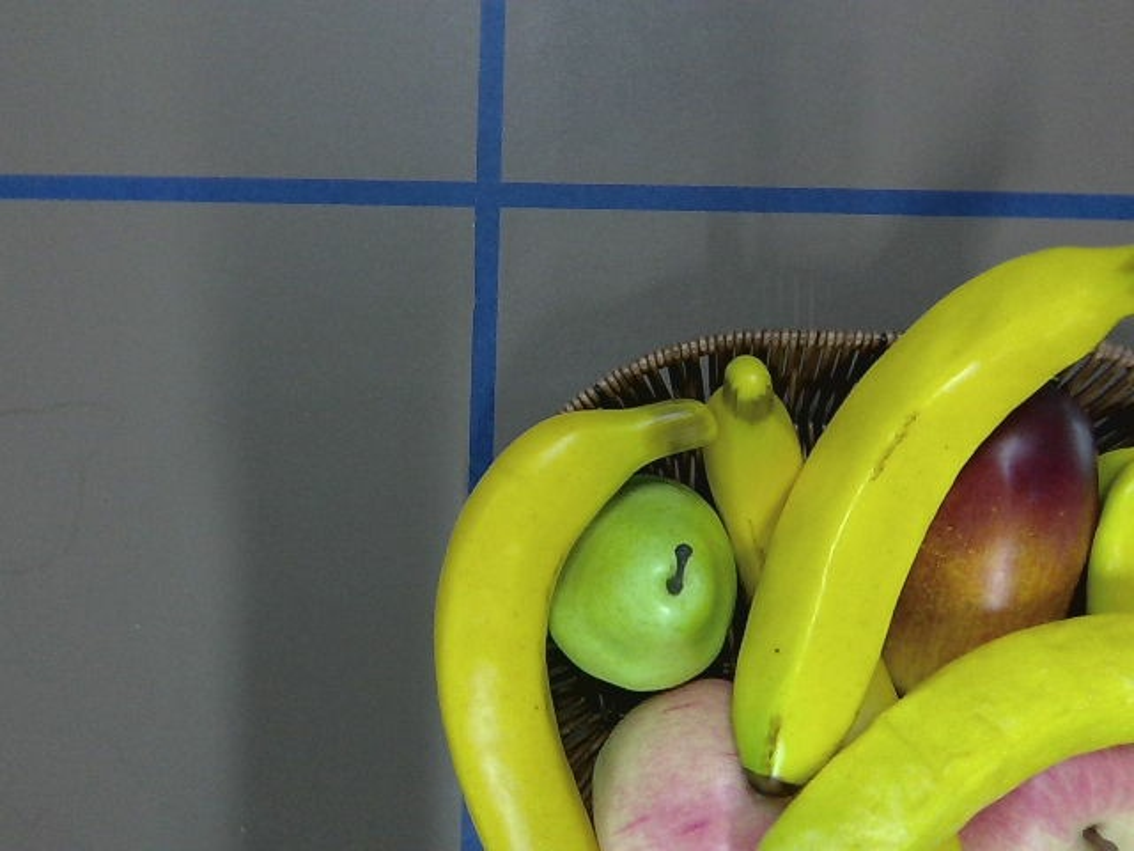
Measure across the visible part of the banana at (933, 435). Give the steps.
Physical size ≈ 17.8 cm
Edge pixels: (736, 727), (1060, 249)
Apparent size = sqrt((1060 - 736)^2 + (727 - 249)^2) = 577 px
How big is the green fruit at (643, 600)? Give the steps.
Physical size ≈ 7.3 cm
Edge pixels: (616, 683), (682, 485)
Apparent size = sqrt((682 - 616)^2 + (683 - 485)^2) = 209 px
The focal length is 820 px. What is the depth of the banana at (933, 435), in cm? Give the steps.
Distance = focal length * physical size / apparent size = 820 * 17.8 / 577 = 25.3 cm
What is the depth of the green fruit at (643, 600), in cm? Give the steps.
Distance = focal length * physical size / apparent size = 820 * 7.3 / 209 = 28.6 cm
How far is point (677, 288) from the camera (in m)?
0.335
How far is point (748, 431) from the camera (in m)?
0.269
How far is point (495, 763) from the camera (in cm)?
26.8
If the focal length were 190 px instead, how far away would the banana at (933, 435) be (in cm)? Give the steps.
Distance = focal length * physical size / apparent size = 190 * 17.8 / 577 = 5.9 cm
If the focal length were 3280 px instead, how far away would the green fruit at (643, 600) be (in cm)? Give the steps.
Distance = focal length * physical size / apparent size = 3280 * 7.3 / 209 = 114.6 cm
